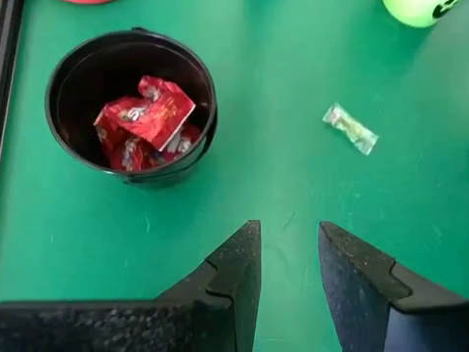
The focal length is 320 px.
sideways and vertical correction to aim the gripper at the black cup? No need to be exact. left: 177 millimeters, up: 49 millimeters
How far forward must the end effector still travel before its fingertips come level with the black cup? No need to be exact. 242 millimeters
